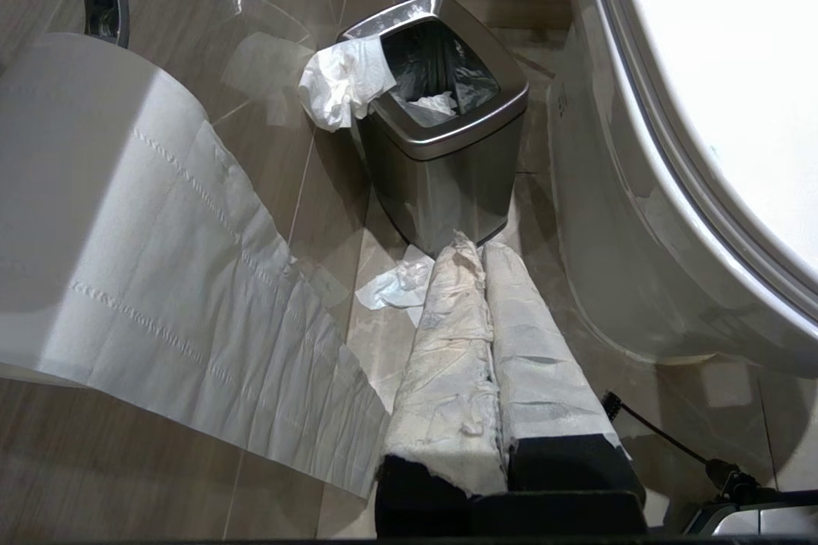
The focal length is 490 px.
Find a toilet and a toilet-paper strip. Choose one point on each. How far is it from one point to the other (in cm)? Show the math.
Toilet: pixel (732, 104), depth ≈ 33.7 cm
Toilet-paper strip: pixel (126, 288), depth ≈ 14.6 cm
Offset in the image plane ≈ 32.4 cm
Depth offset = 33.7 − 14.6 = 19.1 cm
Distance = √(offset in the image plane² + depth offset²) = √(32.4² + 19.1²) = 37.6 cm
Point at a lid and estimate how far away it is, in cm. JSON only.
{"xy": [783, 76], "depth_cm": 34.4}
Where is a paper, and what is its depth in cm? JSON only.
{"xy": [345, 80], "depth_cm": 56.0}
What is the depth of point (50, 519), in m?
0.238
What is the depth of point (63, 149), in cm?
13.9
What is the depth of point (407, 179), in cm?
64.3
